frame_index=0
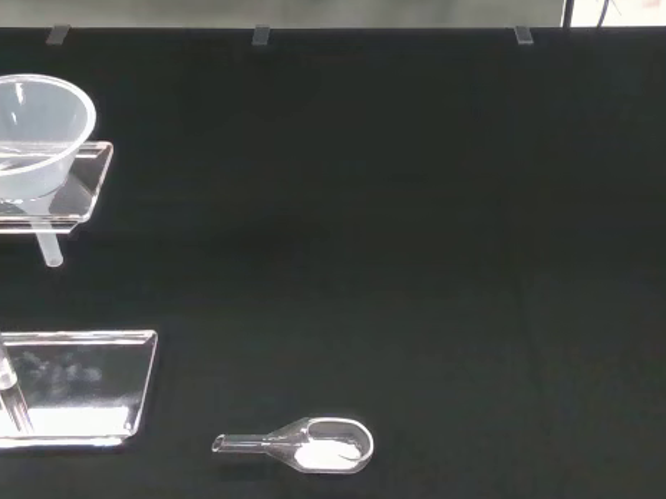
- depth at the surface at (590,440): 0.599 meters
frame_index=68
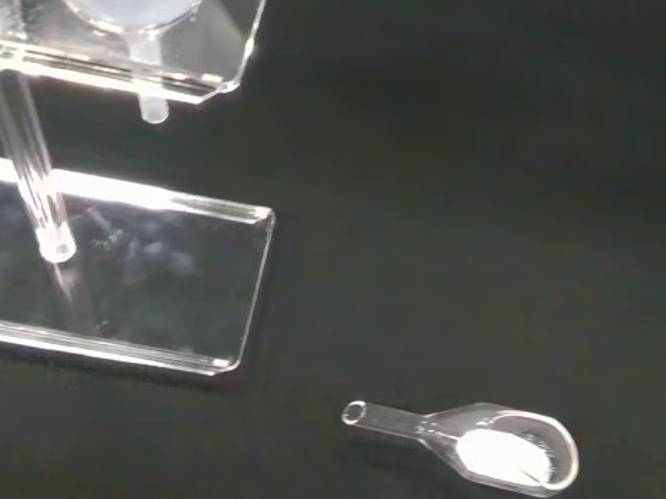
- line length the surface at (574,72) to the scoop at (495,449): 0.267 meters
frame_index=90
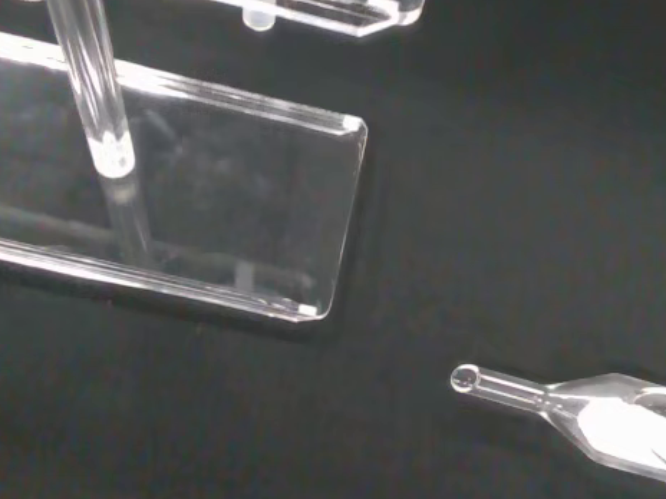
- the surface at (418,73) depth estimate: 0.407 meters
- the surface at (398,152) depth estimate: 0.390 meters
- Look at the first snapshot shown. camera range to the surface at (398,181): 0.822 meters
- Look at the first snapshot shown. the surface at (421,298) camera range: 0.704 meters
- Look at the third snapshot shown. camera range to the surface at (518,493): 0.338 meters
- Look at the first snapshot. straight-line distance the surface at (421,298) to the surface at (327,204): 0.145 meters
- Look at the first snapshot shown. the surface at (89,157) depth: 0.537 meters
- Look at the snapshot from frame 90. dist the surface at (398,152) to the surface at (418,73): 0.044 meters
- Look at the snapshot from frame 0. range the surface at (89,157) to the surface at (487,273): 0.342 meters
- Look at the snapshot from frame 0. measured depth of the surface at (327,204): 0.797 meters
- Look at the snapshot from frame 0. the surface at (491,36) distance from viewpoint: 1.033 meters
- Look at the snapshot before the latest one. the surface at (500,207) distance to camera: 0.488 meters
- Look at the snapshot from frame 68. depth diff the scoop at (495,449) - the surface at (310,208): -0.074 meters
